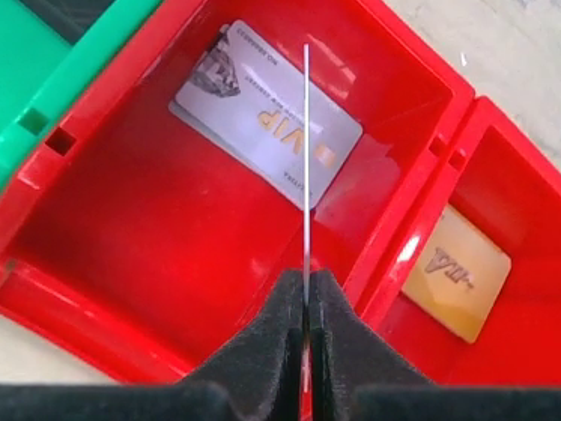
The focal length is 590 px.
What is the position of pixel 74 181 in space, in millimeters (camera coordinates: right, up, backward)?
(-88, 13, -258)

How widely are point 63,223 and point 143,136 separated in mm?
51

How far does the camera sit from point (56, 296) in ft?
0.694

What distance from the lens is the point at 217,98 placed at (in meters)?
0.279

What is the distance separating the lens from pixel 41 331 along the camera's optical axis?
0.219m

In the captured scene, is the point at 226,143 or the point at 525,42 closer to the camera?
the point at 226,143

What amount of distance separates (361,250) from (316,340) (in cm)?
13.3

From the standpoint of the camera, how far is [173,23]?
19.8 cm

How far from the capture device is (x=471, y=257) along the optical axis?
1.065 feet

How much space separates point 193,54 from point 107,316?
0.127 m

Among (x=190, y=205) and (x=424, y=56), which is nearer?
(x=424, y=56)

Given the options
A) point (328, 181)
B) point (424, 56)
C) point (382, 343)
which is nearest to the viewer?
point (382, 343)

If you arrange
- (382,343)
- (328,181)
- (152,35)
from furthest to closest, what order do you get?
(328,181), (152,35), (382,343)

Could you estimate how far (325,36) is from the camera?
26.2cm

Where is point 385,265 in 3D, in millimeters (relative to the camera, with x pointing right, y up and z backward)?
(41, -21, -227)

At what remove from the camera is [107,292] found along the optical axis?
0.852 feet

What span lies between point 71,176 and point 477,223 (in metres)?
0.211

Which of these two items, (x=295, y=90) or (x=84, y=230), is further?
(x=295, y=90)

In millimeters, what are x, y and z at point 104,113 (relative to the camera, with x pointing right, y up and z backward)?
(-55, 30, -187)

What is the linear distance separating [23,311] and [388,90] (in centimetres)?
17.8

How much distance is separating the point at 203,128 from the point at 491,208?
0.152m

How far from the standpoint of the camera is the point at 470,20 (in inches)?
13.93

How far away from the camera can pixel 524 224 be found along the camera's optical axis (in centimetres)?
30.1
